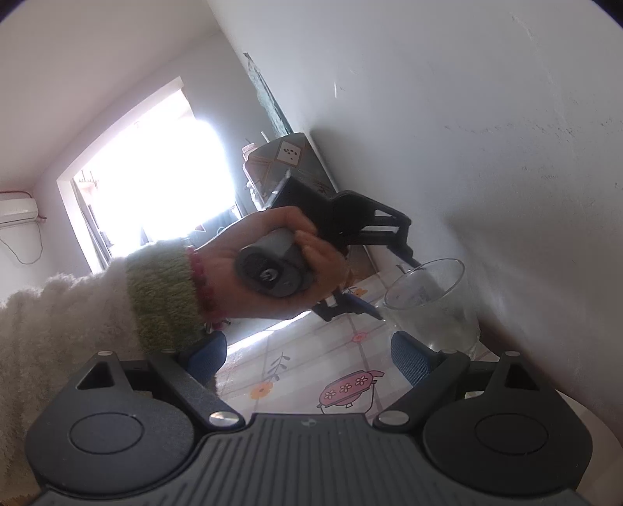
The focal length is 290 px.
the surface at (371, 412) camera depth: 0.216 m
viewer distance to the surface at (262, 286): 0.224 m
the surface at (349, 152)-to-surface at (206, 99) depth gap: 1.852 m
